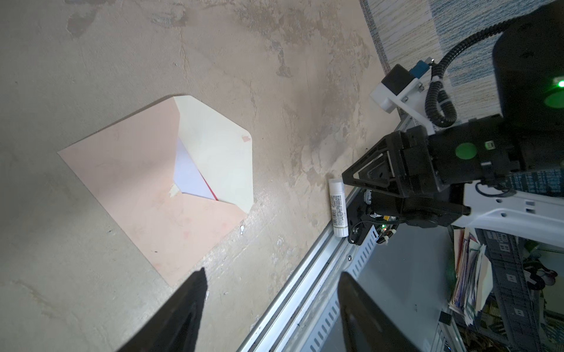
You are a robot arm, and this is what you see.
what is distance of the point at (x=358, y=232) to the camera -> About 38.1 centimetres.
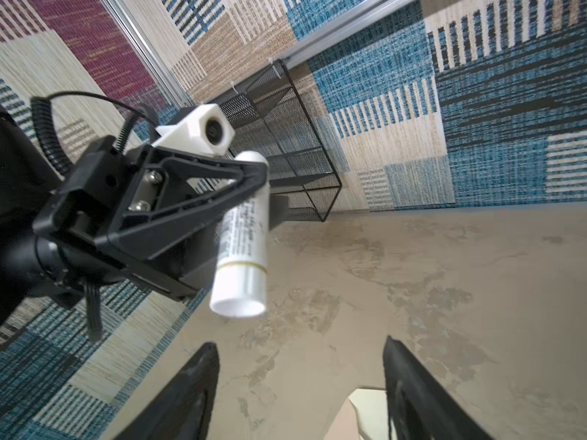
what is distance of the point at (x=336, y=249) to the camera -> About 59.0 centimetres.
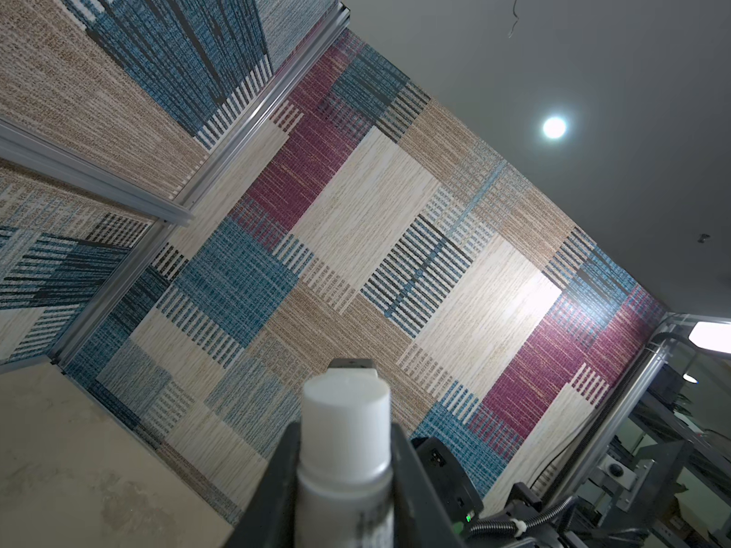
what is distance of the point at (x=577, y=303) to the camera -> About 74.1 centimetres.
